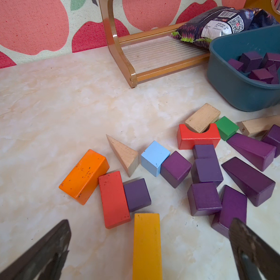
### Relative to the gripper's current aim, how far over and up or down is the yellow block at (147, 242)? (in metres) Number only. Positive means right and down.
0.000, 0.081

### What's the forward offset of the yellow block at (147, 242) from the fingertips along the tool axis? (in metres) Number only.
0.039

